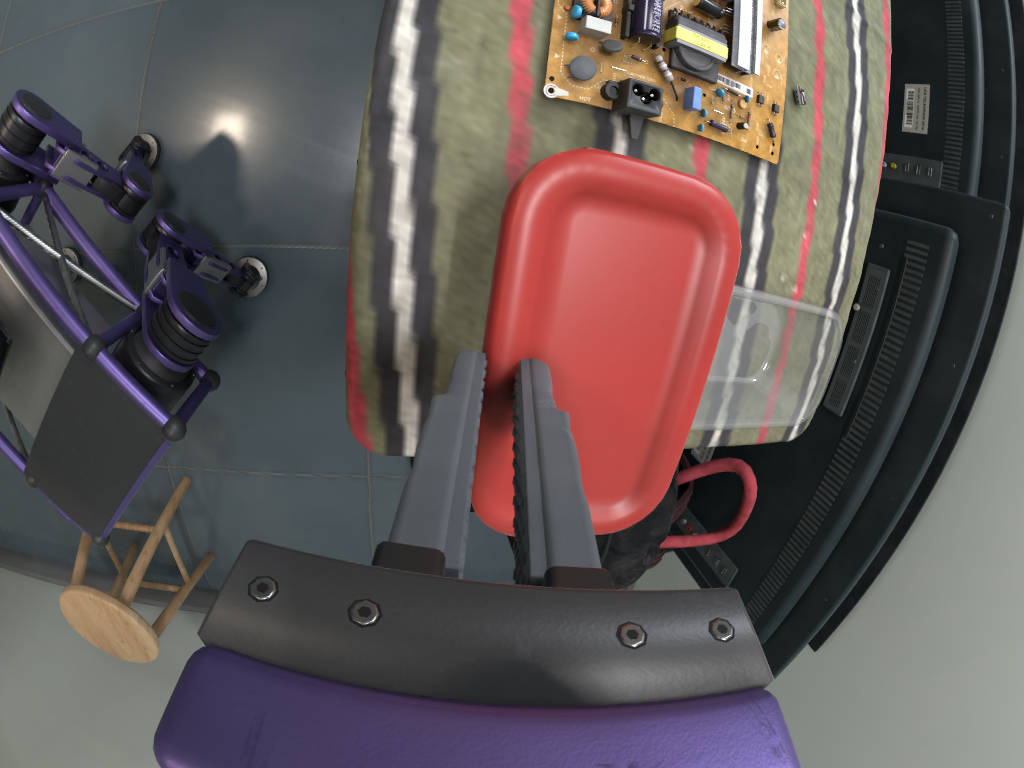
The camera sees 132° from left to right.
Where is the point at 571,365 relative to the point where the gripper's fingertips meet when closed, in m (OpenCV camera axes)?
(0.028, -0.004, 0.003)

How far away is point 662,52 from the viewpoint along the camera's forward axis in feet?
0.657

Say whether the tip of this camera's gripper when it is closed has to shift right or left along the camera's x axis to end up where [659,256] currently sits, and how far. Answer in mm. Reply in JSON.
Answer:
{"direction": "right", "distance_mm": 61}

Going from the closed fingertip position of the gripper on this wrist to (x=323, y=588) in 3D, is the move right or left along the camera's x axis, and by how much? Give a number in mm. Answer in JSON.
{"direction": "left", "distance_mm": 22}

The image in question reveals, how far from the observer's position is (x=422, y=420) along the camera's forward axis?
0.888 feet

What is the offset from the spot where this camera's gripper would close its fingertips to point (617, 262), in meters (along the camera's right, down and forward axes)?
(0.043, -0.041, -0.012)

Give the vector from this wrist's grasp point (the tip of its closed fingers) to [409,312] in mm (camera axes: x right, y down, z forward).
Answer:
(-52, -36, 71)

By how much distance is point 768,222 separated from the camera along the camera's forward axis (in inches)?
10.74

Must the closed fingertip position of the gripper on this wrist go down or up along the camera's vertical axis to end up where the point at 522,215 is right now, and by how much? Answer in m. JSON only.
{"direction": "up", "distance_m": 0.053}

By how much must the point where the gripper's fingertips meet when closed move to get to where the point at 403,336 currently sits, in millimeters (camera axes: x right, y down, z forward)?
(-57, -23, 76)

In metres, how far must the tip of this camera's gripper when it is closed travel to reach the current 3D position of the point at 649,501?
0.101

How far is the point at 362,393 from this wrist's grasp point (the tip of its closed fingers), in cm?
12.0

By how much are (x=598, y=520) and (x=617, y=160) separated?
0.158m

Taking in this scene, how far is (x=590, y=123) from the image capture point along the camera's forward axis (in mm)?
217

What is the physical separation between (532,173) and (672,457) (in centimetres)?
13.8

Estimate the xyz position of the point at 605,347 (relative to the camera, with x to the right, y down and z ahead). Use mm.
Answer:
(36, -14, 170)

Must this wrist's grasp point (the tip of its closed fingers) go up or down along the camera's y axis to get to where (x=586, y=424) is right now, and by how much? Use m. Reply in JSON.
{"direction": "down", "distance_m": 0.020}

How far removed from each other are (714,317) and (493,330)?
0.298 feet

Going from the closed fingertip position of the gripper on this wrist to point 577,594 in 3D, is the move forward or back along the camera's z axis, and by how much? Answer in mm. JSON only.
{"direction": "back", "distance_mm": 108}

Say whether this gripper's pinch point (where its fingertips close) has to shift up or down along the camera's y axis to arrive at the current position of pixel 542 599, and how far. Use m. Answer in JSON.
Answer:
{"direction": "down", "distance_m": 0.035}
